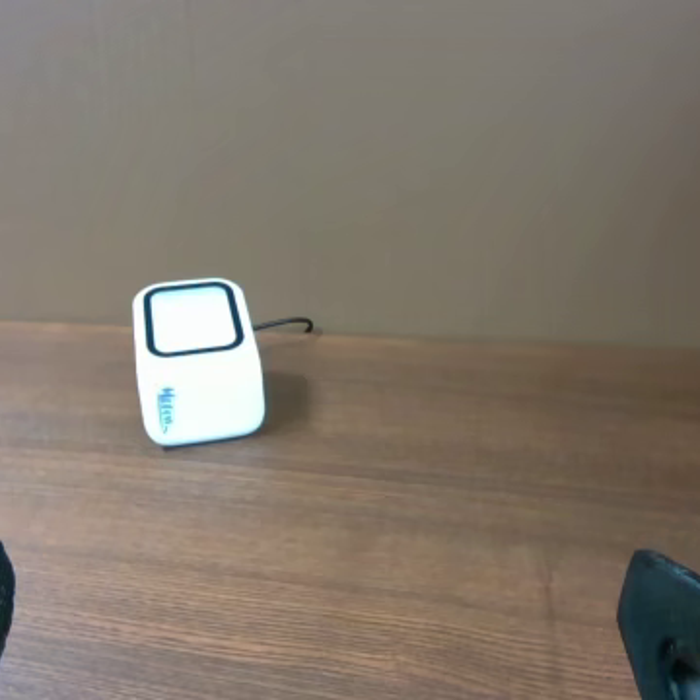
Side offset from my fingertips to the white scanner at (199, 366) in mm? Count right as positive. -88
Tell me whether the jaws would still fall short of the white scanner at (199, 366) once pushed 200 millimetres along their axis. Yes.
